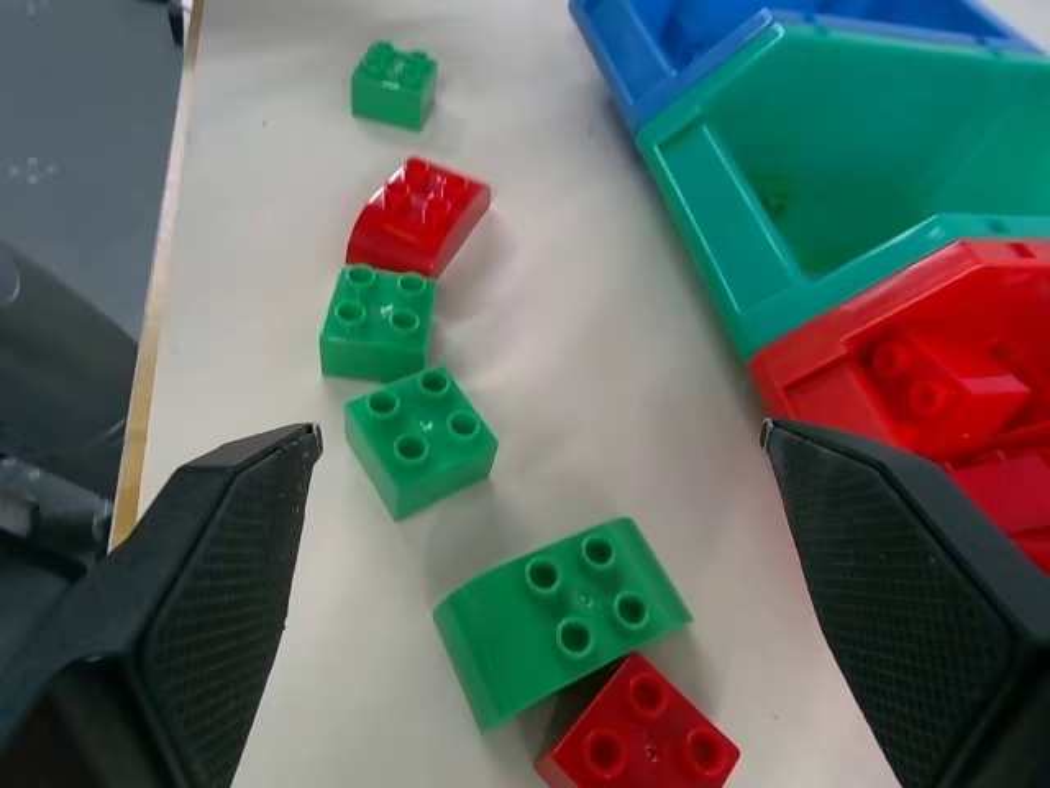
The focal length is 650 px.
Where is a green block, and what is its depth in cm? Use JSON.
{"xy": [548, 616], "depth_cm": 15.0}
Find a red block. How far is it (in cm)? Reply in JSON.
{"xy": [420, 217], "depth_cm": 22.1}
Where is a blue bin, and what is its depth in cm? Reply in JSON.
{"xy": [653, 48], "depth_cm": 28.1}
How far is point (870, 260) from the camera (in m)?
0.187
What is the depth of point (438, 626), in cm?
15.6
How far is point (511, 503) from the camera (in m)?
0.192
